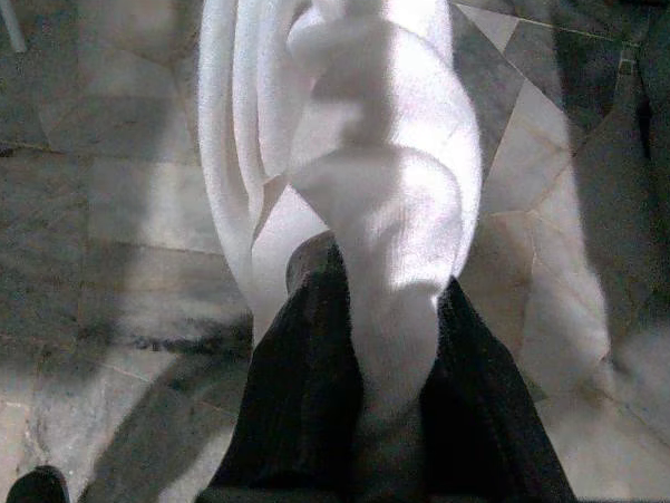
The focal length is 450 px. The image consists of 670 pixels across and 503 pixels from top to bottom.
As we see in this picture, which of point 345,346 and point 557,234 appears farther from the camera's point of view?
point 557,234

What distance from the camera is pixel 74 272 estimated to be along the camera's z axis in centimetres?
66.6

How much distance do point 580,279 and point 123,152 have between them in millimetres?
790

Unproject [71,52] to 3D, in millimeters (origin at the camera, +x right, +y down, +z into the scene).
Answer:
(-475, -358, 795)

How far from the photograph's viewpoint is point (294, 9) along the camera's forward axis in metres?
0.081

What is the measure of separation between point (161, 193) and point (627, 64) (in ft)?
2.992

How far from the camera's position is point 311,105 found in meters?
0.072

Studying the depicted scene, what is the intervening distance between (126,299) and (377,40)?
679 millimetres

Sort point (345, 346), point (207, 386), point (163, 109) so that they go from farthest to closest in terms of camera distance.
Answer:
point (163, 109)
point (207, 386)
point (345, 346)

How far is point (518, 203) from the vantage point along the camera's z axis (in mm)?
781

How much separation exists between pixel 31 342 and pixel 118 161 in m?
0.304

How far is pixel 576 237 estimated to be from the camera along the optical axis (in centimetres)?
77.7

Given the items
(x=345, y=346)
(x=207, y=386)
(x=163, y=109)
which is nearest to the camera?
(x=345, y=346)

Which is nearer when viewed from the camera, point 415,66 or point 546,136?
point 415,66

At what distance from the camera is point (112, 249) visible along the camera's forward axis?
683 mm

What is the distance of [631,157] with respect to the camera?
83.4 cm

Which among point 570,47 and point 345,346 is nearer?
point 345,346

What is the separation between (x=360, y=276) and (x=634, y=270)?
0.875 m

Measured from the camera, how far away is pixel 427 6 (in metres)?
0.069

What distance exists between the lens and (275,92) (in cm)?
9.6

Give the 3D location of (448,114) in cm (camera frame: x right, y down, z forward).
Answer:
(1.7, -2.0, 6.7)

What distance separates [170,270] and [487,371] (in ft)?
2.223

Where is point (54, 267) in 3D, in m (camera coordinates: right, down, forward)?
(-0.420, 0.023, 0.666)
